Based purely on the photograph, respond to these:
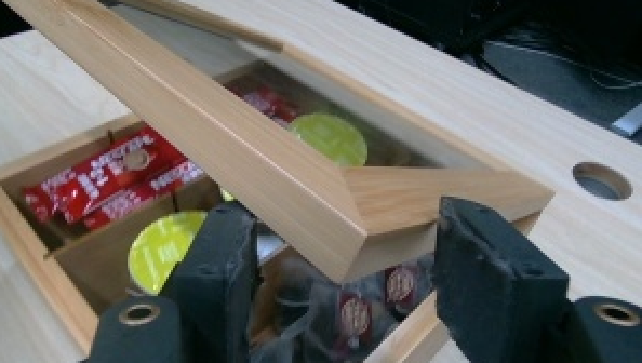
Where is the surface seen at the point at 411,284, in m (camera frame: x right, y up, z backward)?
(0.044, -0.051, -0.230)

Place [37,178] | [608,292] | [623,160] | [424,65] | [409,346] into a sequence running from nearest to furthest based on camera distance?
[409,346]
[37,178]
[608,292]
[623,160]
[424,65]

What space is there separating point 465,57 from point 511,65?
0.18 meters

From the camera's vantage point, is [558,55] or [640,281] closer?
[640,281]

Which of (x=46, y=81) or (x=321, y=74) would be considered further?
(x=46, y=81)

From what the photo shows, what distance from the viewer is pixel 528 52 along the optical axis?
2026 mm

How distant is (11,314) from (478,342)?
0.29 metres

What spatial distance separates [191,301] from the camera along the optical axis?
2.70 inches

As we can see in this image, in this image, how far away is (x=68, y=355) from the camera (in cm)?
25.7

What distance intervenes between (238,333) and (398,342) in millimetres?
141

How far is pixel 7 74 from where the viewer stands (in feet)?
1.49

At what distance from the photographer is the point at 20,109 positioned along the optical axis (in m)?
0.41

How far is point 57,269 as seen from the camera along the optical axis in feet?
0.70

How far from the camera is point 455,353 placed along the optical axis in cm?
28.3

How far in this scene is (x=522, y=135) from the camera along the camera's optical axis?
1.509ft

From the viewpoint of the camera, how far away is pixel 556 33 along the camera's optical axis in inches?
86.07

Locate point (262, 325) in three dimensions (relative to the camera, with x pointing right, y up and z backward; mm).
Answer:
(-33, -80, -256)

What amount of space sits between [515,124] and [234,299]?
0.46 metres

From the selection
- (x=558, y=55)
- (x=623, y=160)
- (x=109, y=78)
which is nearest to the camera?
(x=109, y=78)

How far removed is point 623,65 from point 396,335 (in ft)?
7.21

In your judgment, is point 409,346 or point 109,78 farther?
point 409,346

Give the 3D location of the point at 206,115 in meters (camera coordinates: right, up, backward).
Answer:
(-0.024, 0.014, -0.100)

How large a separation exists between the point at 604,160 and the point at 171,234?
402 millimetres
